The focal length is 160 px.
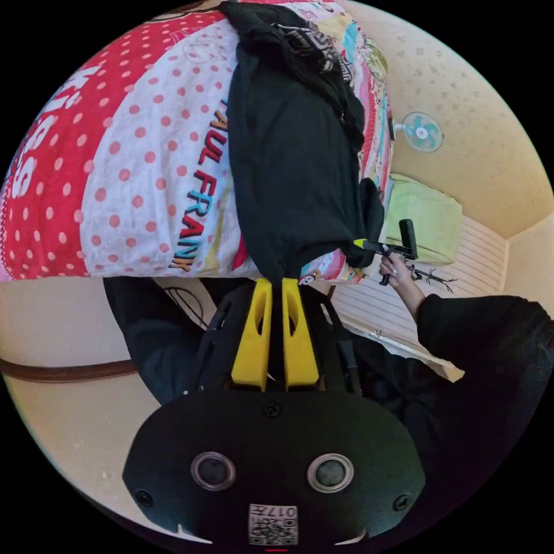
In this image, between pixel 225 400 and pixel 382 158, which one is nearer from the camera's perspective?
pixel 225 400

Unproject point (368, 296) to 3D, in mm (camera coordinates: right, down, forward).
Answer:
(1379, 222, 2342)

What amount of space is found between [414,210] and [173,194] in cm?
237.2

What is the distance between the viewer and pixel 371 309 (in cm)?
231.7

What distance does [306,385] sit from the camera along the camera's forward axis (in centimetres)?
6.0

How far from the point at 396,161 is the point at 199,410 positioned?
236.3 centimetres

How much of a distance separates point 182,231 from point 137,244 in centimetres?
4.0

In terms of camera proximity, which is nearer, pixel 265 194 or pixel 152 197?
pixel 152 197

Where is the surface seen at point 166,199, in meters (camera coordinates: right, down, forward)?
(-0.088, -0.064, 0.098)

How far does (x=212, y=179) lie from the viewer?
0.399ft

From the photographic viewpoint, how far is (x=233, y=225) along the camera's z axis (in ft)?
0.532

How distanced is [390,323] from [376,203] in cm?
225.8

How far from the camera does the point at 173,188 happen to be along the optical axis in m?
0.099

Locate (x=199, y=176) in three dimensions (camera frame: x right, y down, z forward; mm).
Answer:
(-69, -90, 111)

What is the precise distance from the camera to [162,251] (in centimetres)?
11.8

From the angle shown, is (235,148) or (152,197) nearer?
(152,197)

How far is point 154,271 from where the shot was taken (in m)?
0.135

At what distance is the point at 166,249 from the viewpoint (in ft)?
0.392

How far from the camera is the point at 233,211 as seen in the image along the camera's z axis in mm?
155

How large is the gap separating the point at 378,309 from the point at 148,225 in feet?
8.944

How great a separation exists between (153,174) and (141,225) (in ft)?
0.129

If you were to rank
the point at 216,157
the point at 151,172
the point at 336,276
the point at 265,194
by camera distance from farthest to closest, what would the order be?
the point at 336,276 > the point at 265,194 > the point at 216,157 > the point at 151,172

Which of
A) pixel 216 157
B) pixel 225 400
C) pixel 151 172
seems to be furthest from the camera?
pixel 216 157
